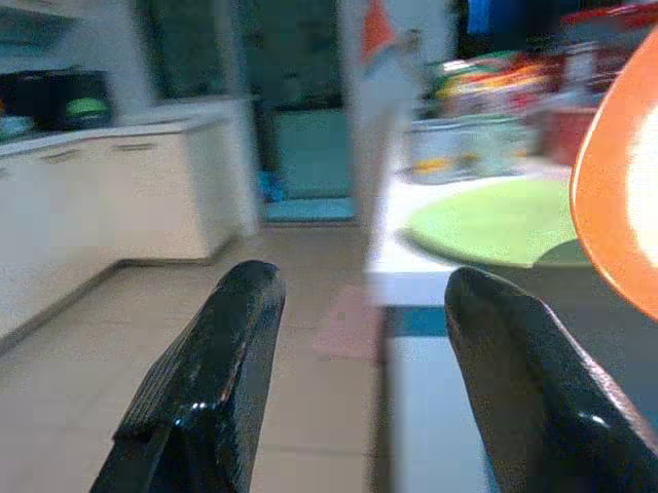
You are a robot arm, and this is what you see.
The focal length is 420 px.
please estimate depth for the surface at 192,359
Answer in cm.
Depth: 6.3 centimeters.
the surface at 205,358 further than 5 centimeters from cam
Yes
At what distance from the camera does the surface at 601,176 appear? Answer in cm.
Its depth is about 21.5 centimeters.
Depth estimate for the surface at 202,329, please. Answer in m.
Somewhere near 0.069 meters.
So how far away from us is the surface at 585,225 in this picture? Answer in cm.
Estimated at 20.6 centimeters.
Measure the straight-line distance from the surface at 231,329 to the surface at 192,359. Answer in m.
Close to 0.008 meters.
